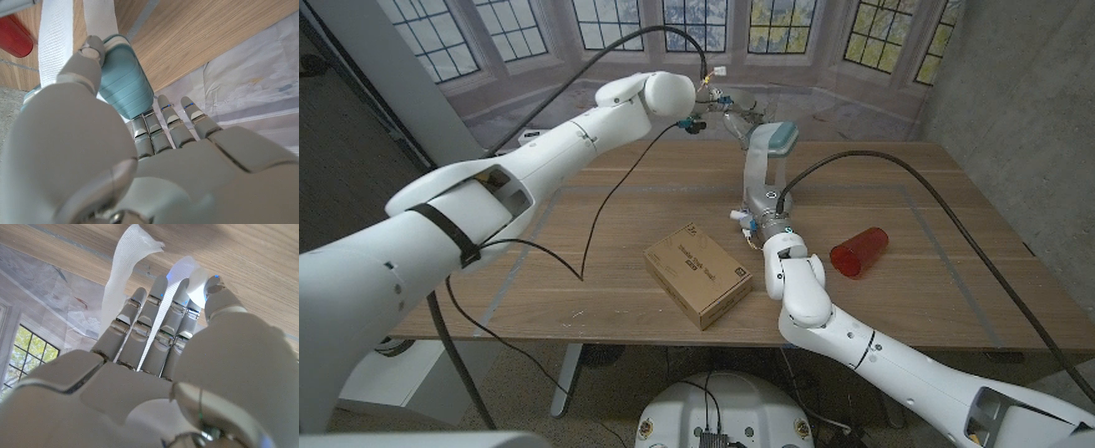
Calculate the distance from the point at x=264, y=293 to the point at x=95, y=250.
(A) 32.6 cm
(B) 15.0 cm
A
Between the point at x=85, y=249 and the point at x=264, y=293, what's closest to the camera?
(A) the point at x=85, y=249
(B) the point at x=264, y=293
B
Need depth of the point at x=236, y=239 from the camera.
(A) 15.1 cm
(B) 8.4 cm
A
hey which is further back, the point at x=4, y=333 or the point at x=100, y=389
(A) the point at x=100, y=389
(B) the point at x=4, y=333
B
Which one is more in the foreground, the point at x=95, y=250 or the point at x=271, y=239?
(A) the point at x=95, y=250
(B) the point at x=271, y=239
B
